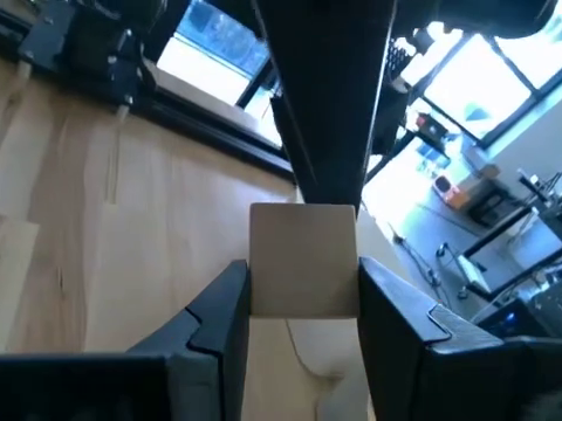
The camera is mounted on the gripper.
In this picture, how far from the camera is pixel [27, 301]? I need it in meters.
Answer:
0.239m.
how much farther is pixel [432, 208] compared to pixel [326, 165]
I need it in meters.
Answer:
4.513m.
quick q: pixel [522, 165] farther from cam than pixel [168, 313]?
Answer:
Yes.
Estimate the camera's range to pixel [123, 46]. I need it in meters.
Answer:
0.444m.
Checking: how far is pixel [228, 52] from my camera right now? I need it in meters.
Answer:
3.220m.
